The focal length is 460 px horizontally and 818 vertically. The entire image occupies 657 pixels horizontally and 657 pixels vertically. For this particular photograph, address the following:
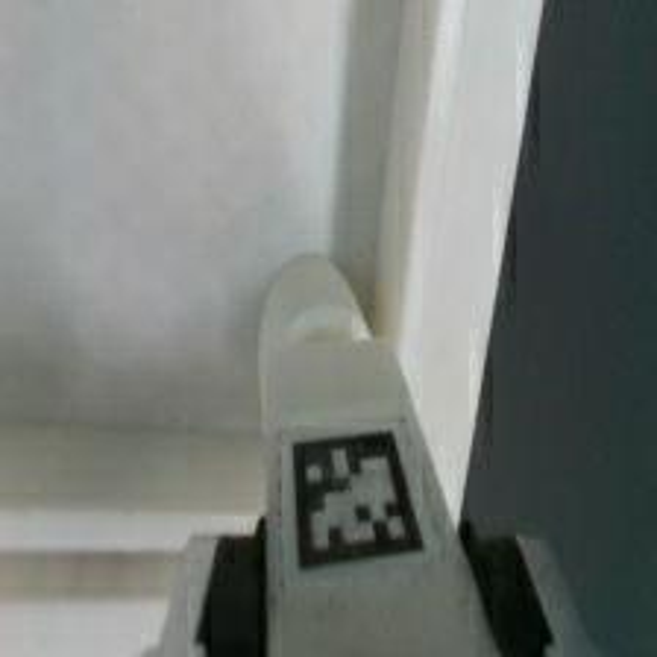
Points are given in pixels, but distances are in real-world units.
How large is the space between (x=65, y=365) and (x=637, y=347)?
204mm

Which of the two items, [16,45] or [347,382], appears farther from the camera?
[16,45]

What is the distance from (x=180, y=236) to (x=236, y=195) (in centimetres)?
1.7

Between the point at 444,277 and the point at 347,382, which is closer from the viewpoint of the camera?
the point at 347,382

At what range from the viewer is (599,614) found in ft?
0.685

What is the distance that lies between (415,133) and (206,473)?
80mm

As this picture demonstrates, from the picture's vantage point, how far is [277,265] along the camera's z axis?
0.468 ft

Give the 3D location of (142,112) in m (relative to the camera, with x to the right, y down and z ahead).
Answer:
(-0.052, -0.032, 0.127)

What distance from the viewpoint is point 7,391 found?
0.132m

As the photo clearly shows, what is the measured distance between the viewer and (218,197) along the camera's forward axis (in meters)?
0.135

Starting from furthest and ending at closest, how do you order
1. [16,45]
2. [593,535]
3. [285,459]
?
[593,535] > [16,45] > [285,459]

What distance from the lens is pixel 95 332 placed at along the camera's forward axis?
0.135 metres

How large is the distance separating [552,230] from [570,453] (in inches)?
2.19

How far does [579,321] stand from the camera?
17.5cm

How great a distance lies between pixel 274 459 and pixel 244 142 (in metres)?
0.070

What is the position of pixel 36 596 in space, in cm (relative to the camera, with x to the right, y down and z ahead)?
(-7.6, 3.9, 11.8)

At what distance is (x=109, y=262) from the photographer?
13.2 centimetres

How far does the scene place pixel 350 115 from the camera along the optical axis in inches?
5.47

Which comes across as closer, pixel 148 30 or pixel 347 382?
pixel 347 382

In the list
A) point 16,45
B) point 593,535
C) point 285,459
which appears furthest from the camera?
point 593,535

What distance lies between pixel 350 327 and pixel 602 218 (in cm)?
10.6

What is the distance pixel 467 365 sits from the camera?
0.133 meters

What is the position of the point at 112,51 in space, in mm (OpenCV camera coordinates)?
(-58, -40, 122)
